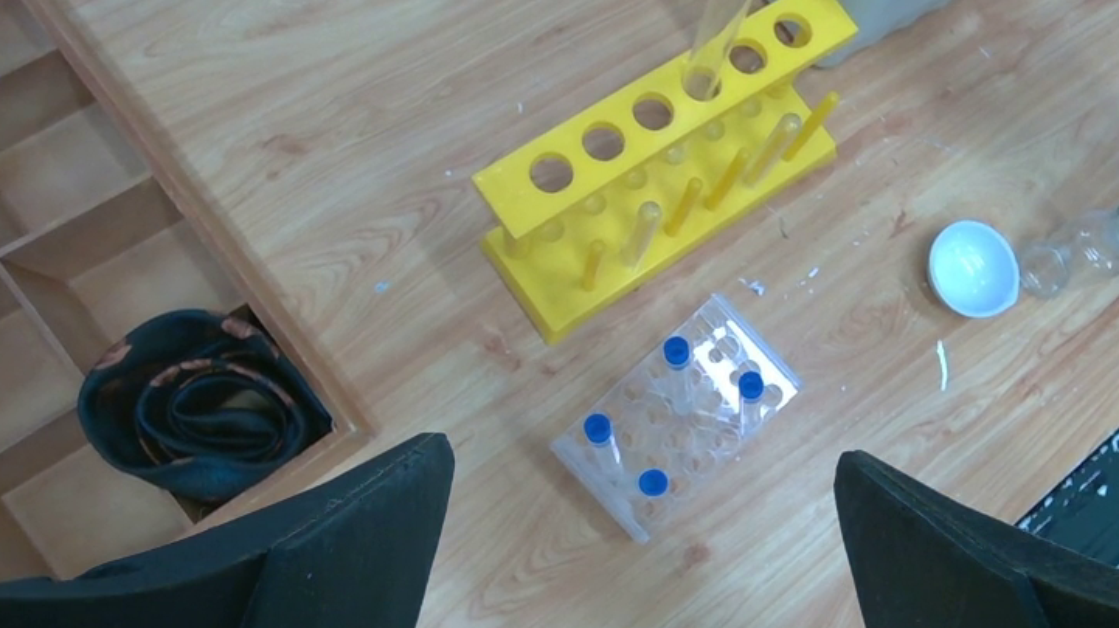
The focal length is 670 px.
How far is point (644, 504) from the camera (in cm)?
39.1
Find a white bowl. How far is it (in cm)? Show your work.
Location: (972, 256)
Edge pixels: (973, 222), (973, 317)
Apparent span = 317 - 222 = 95 px
Real span ≈ 6.4 cm
Depth = focal length × real span / apparent span = 670 × 6.4 / 95 = 45.1 cm
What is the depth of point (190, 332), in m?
0.31
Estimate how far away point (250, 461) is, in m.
0.32
